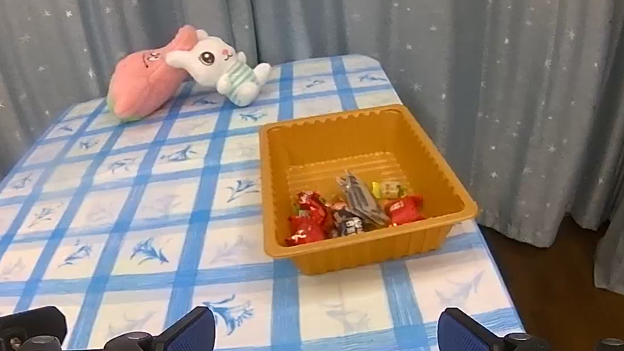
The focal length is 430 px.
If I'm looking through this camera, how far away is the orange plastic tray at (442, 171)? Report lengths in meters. 0.466 m
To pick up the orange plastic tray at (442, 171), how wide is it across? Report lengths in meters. 0.213 m
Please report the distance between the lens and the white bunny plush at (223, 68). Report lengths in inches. 29.3 in
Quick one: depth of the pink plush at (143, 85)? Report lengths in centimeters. 74.6 cm
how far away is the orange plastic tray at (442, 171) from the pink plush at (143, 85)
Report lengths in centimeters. 59.1 cm
